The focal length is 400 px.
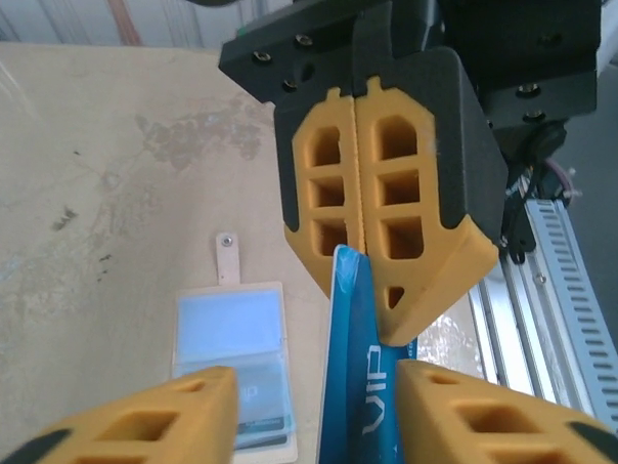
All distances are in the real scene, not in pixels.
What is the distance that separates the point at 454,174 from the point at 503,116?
0.208 feet

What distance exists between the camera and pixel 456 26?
0.11m

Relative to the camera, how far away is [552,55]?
4.33 inches

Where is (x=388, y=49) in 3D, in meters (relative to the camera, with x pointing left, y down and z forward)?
(-0.019, -0.043, 0.094)

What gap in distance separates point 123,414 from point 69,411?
341 mm

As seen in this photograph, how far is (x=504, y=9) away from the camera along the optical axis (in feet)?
0.34

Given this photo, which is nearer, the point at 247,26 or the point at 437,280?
the point at 437,280

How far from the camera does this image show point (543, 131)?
1.165 feet

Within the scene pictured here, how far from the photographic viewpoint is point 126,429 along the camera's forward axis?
0.07m

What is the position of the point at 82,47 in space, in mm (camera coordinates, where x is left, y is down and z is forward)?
(346, -281, 603)

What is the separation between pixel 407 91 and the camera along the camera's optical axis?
0.300 ft

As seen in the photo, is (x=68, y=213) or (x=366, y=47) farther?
(x=68, y=213)

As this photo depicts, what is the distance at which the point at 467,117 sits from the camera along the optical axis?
0.287 ft

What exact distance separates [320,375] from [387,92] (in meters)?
0.31

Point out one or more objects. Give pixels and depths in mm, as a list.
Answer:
- blue VIP credit card (369, 399): 96 mm
- beige card holder (260, 387): 343 mm

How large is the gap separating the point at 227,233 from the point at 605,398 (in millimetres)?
390

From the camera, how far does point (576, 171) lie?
492mm

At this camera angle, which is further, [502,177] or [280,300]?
[280,300]
